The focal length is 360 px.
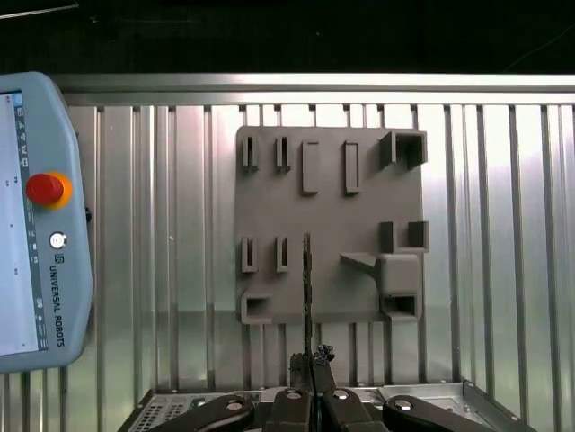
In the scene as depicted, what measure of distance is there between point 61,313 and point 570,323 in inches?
21.94

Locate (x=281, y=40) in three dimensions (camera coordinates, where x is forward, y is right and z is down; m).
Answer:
(1.203, -0.016, -0.610)

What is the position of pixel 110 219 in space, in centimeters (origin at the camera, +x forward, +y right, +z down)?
(39.1, -19.3, -0.2)

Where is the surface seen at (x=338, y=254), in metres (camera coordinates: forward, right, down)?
(0.395, 0.058, 0.037)

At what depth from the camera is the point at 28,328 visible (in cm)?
34.9

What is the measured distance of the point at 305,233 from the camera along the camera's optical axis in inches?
15.41

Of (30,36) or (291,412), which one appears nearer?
(291,412)

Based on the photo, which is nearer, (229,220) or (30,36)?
(229,220)

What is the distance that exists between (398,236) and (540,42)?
135.9cm

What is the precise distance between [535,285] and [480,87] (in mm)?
242

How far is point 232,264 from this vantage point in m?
0.396

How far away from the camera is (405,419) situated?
102 mm

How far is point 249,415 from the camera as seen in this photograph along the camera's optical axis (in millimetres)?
106

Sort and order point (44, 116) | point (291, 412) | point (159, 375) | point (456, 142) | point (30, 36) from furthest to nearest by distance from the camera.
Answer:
point (30, 36)
point (456, 142)
point (159, 375)
point (44, 116)
point (291, 412)

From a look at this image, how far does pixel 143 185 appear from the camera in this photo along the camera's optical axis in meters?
0.394

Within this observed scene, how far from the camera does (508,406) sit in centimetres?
40.6

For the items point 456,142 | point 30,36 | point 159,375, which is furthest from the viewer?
point 30,36

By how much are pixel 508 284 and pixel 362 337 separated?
0.593ft

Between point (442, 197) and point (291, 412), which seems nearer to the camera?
point (291, 412)

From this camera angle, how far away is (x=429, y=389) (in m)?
0.393

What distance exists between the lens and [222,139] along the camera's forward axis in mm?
400

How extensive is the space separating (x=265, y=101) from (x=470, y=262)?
0.981 feet

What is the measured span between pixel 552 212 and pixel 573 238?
0.040 meters
